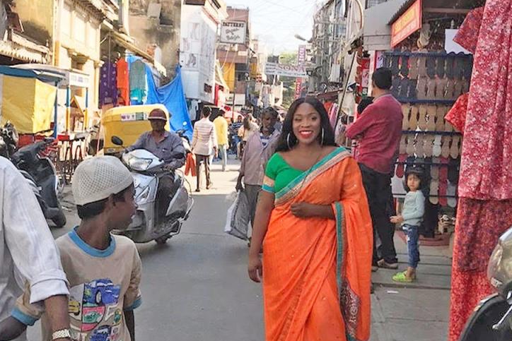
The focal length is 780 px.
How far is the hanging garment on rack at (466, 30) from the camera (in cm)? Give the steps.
Edges: (480, 6), (469, 53)
Actual size ≈ 29.9 cm
Size in pixels = √((480 − 469)² + (53 − 6)²) = 48 px
Depth = focal length × actual size / size in pixels = 780 × 29.9 / 48 = 485.9 cm
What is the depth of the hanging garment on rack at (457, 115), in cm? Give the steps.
Edges: (467, 92), (461, 134)
Actual size ≈ 27.3 cm
Size in pixels = √((467 − 461)² + (134 − 92)²) = 42 px
Depth = focal length × actual size / size in pixels = 780 × 27.3 / 42 = 507.0 cm
